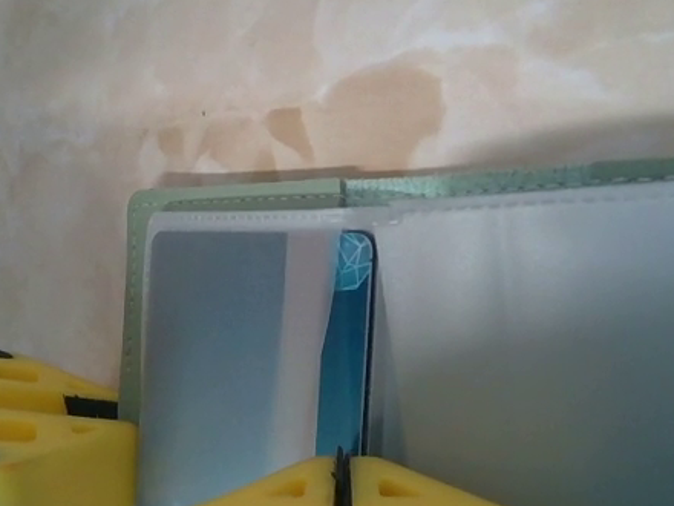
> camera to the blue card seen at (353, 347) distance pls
10.2 cm.
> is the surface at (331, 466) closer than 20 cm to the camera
Yes.
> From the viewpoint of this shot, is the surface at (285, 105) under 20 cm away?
Yes.
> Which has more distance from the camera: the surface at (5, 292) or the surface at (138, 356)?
The surface at (5, 292).
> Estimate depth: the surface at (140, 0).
15.4 cm.
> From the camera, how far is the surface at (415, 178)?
10.3 cm.
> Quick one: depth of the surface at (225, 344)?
12.2 cm.
